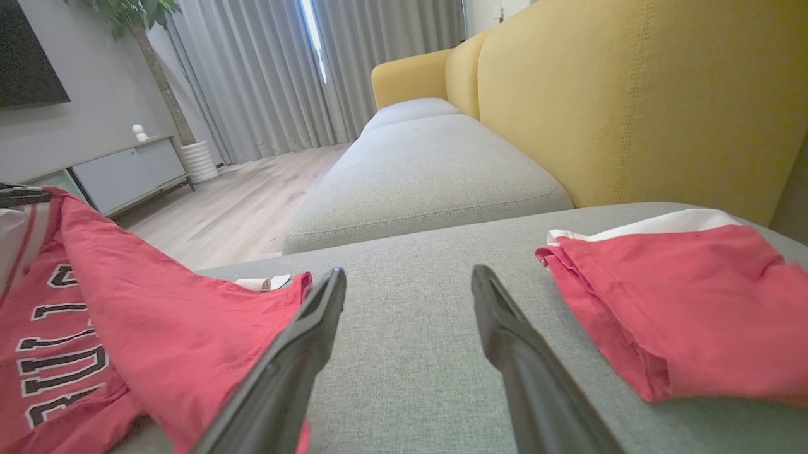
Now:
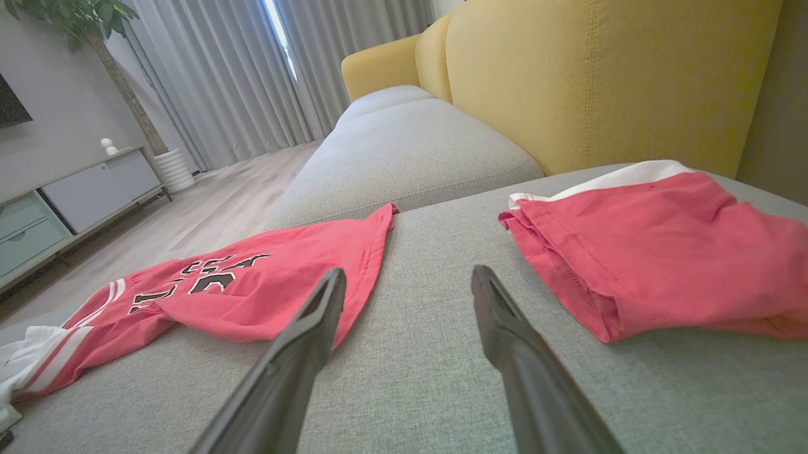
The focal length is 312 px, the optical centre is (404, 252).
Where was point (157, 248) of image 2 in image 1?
[176, 236]
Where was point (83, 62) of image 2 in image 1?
[123, 49]
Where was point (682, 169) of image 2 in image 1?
[728, 220]
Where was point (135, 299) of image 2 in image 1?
hidden
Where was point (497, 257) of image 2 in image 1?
[530, 293]
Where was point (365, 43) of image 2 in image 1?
[397, 52]
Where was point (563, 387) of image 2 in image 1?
on the gripper
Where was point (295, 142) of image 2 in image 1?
[319, 144]
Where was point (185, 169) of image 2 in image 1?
[210, 161]
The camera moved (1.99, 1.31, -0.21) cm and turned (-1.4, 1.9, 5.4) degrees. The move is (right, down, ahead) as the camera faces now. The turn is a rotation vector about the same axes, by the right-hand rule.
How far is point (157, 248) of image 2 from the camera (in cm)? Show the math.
Same point in image 1: (176, 236)
Lens distortion: small
Corrected for the turn = (176, 236) rotated by (1.4, -1.9, -5.4) degrees = (159, 250)
Disparity in x = 159 - 157 = 2 px, too small to triangulate
Estimated depth ~ 171.1 cm
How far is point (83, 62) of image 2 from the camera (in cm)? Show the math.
Same point in image 1: (123, 49)
Lens distortion: too large to triangulate
Estimated depth ~ 237.5 cm
